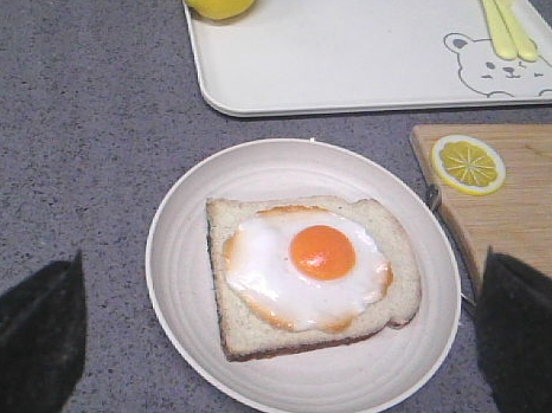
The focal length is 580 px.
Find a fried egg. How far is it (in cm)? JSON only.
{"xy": [306, 268], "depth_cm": 36.0}
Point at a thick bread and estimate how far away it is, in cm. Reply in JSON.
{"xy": [248, 339], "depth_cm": 33.4}
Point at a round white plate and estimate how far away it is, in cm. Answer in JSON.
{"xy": [347, 381], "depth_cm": 34.0}
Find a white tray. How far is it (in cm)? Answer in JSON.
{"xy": [347, 32], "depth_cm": 57.2}
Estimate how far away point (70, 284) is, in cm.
9.4
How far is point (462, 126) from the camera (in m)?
0.488
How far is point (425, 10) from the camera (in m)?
0.618
